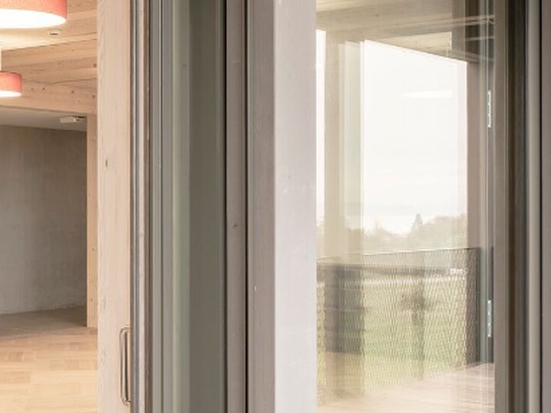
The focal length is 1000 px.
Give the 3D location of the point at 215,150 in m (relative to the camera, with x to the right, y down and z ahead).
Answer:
(-0.16, -0.15, 2.65)

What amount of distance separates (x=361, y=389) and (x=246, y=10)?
4.41ft

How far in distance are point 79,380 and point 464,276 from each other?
5.15m

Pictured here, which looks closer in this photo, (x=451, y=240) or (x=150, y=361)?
(x=150, y=361)

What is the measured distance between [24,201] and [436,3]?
37.6 feet

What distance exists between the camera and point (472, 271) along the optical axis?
13.1 ft

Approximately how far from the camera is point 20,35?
8.01 m

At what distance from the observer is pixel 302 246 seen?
269 cm

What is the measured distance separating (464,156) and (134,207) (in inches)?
71.9

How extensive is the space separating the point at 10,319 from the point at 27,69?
4260 millimetres

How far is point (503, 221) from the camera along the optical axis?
4.22m

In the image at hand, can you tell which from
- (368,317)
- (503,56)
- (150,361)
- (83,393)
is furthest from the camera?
(83,393)

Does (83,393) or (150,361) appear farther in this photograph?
(83,393)

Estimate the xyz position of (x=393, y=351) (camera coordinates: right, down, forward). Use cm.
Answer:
(41, 50, 346)

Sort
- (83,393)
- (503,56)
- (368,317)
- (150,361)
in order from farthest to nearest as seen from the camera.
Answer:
(83,393), (503,56), (368,317), (150,361)

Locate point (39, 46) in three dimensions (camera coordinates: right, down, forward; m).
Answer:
(-2.06, -1.40, 8.69)

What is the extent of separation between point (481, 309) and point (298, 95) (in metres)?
1.73

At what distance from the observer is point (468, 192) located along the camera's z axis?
157 inches

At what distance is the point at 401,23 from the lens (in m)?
3.55

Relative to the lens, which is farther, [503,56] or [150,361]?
[503,56]

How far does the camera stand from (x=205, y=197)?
8.73 feet

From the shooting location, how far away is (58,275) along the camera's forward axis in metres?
14.9

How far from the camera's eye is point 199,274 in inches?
105
